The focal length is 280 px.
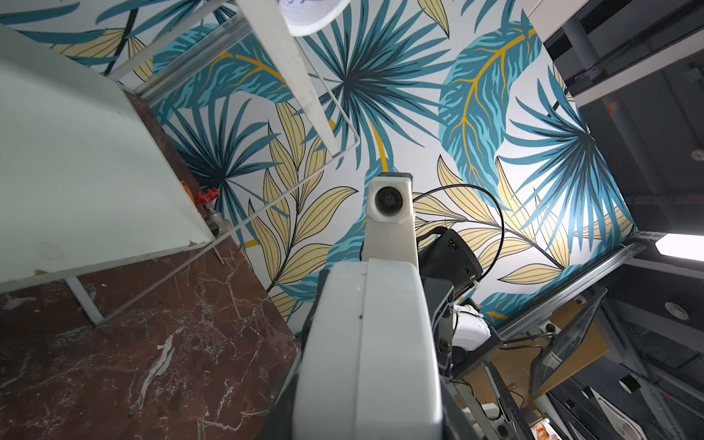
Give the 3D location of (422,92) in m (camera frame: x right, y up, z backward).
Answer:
(0.188, 0.315, -0.739)

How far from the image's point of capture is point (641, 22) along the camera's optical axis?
1.919 m

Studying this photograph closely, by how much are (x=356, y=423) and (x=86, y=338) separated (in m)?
0.387

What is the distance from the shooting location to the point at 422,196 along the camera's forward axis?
703 mm

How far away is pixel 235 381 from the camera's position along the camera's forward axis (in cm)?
46.8

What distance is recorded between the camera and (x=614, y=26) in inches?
79.58

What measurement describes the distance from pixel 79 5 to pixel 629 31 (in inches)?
120.82

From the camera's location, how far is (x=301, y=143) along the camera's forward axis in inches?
30.08

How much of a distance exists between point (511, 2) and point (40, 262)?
97.9cm

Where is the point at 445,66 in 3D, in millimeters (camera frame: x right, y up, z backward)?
(247, 375, -732)

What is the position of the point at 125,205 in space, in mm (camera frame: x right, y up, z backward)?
(-185, 11, -238)

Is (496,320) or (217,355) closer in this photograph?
(217,355)

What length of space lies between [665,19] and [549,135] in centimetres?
225.7

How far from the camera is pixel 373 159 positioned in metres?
0.756

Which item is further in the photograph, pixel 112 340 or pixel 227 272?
pixel 227 272

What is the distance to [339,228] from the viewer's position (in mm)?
773

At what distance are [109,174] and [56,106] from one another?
57mm

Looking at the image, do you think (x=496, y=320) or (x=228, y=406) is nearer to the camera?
(x=228, y=406)

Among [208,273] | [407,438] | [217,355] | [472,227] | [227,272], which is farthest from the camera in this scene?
[472,227]

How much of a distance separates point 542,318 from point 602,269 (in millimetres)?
205

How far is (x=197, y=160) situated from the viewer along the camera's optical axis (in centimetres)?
78.1

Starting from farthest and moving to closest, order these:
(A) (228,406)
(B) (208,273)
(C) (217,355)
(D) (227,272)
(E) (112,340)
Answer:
(D) (227,272) > (B) (208,273) > (C) (217,355) > (A) (228,406) > (E) (112,340)

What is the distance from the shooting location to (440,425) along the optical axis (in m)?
0.070
